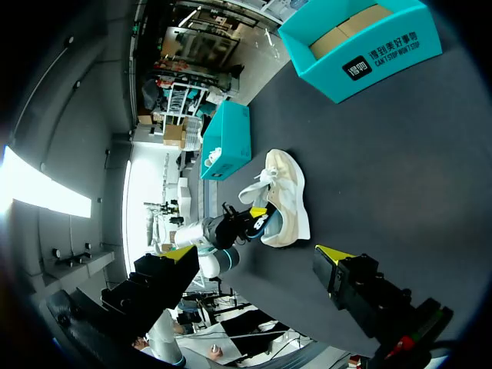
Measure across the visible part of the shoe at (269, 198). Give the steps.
True size ≈ 15.9 cm
Edge pixels: (242, 202), (302, 195)
Size in the image = √((302 − 242)² + (202 − 195)²) = 60 px
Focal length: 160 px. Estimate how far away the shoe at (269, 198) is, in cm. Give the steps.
Distance = focal length × true size ÷ size in the image = 160 × 15.9 ÷ 60 = 42.4 cm
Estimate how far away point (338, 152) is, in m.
0.339
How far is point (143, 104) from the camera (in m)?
3.468
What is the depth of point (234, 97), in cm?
307.2
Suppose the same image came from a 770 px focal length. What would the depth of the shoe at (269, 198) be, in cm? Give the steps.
Distance = focal length × true size ÷ size in the image = 770 × 15.9 ÷ 60 = 204.1 cm
